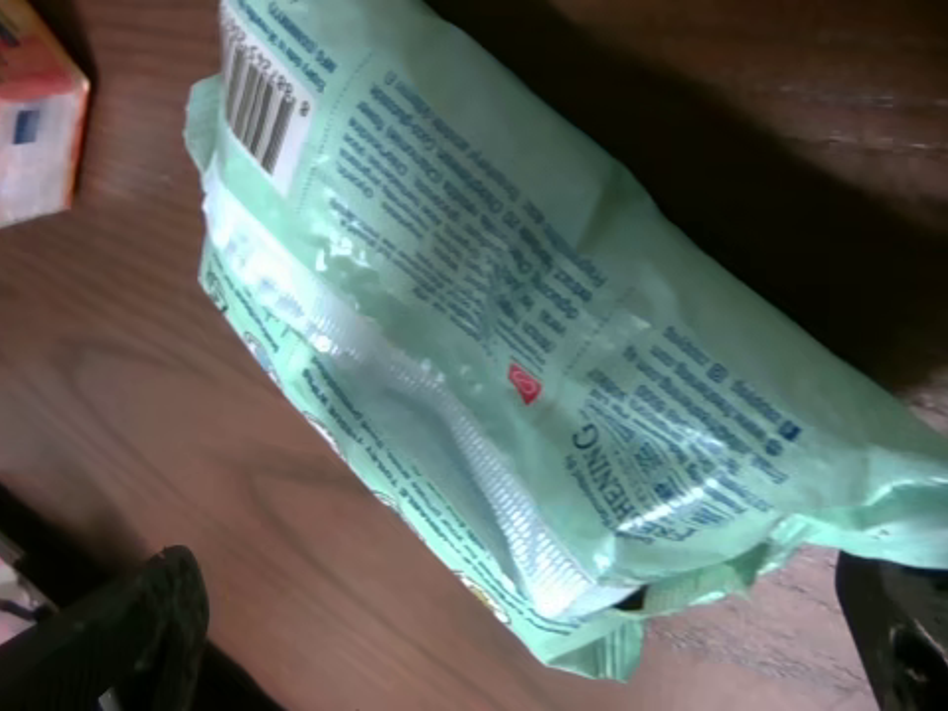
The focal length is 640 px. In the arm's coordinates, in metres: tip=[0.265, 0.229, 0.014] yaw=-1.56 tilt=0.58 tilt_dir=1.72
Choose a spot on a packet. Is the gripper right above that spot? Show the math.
Packet: at (607, 431)
Spot straight below the gripper: (506, 587)
Offset right in the picture ≈ 0.013 m
Offset up in the picture ≈ 0.032 m
Picture right, in the arm's axes = (cos(yaw), sin(yaw)) = (cos(-1.56), sin(-1.56)) = (0.011, -1.000)
Picture up, in the arm's axes = (-sin(yaw), cos(yaw)) = (1.000, 0.011)
Move = offset right × picture right + offset up × picture up = 0.013 × (0.011, -1.000) + 0.032 × (1.000, 0.011) = (0.032, -0.013) m
New position = tip + move = (0.265, 0.229) + (0.032, -0.013) = (0.297, 0.216) m
Length of the move = √(0.032² + (-0.013)²) = 0.035 m
Lined up (within 0.02 m)? 0.035 ≥ 0.02, so no
